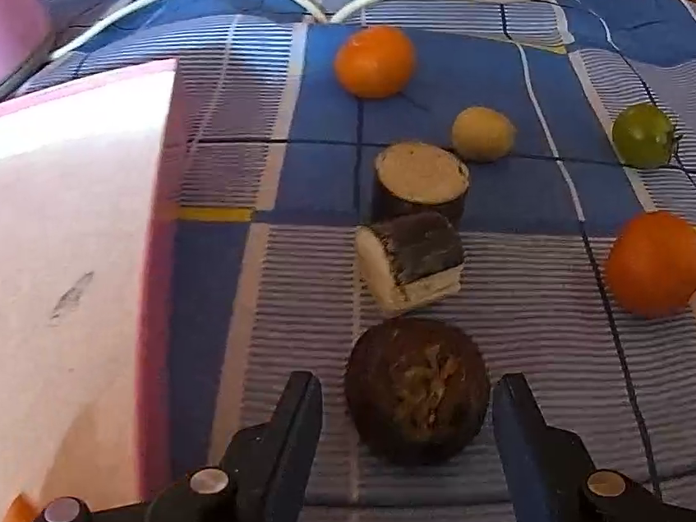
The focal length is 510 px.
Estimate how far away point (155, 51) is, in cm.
25.0
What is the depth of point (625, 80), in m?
0.284
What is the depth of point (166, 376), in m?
0.138
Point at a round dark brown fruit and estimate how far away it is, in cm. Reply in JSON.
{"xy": [417, 388], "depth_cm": 12.9}
